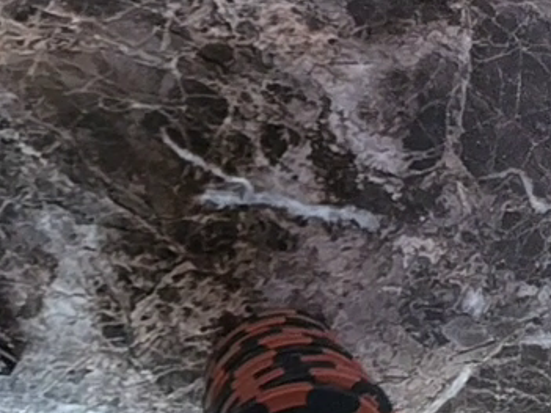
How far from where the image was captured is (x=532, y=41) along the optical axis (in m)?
0.149

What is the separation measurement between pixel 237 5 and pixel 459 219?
83mm

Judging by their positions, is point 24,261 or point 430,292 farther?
point 430,292

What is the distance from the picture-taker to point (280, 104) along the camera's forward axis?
0.136 m

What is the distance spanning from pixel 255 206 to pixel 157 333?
41 millimetres

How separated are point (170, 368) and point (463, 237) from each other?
8.9 centimetres

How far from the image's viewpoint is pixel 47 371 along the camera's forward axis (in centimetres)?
12.9

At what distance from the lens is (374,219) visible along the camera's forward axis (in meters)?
0.142

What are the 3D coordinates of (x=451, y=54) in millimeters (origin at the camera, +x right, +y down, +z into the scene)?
(50, -43, 144)

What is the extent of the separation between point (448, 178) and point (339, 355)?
0.201 feet

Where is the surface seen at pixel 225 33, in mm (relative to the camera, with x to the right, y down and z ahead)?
(-12, -44, 132)

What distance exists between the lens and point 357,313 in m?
0.143

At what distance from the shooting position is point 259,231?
137mm

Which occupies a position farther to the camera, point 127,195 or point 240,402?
point 127,195

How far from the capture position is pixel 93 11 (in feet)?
0.412

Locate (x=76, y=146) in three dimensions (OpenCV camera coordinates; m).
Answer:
(-0.049, -0.015, 0.127)

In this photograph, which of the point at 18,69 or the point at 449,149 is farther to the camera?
the point at 449,149

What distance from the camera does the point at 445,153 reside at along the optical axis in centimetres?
14.5

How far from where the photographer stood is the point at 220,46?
132 millimetres

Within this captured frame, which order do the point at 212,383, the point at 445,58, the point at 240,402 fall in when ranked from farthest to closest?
the point at 445,58 → the point at 212,383 → the point at 240,402

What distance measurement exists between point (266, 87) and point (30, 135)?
0.061 meters

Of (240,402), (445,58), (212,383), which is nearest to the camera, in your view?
(240,402)

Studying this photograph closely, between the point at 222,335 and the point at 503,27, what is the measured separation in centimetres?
12.0
